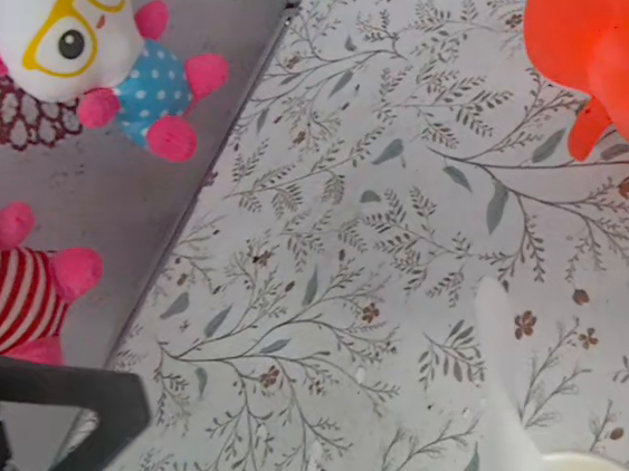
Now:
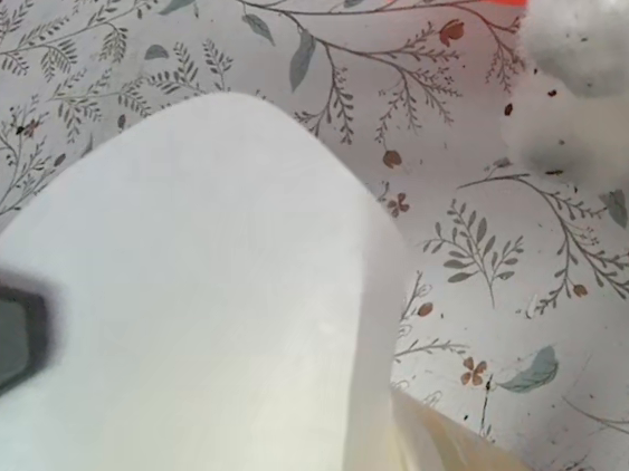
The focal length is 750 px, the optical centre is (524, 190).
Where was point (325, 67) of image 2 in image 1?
[518, 214]
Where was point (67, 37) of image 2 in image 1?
[294, 181]
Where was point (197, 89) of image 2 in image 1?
[406, 230]
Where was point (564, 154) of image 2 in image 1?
out of view
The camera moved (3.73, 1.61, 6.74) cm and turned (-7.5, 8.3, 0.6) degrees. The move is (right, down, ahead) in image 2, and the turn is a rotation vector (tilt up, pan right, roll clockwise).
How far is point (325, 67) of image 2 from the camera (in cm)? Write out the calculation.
In image 1: (518, 214)
Lens distortion: small, but non-square pixels can throw off triangulation
Depth ≈ 44.0 cm
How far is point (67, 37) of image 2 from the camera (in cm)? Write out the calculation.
In image 1: (294, 181)
Lens distortion: small, but non-square pixels can throw off triangulation
Depth ≈ 54.3 cm
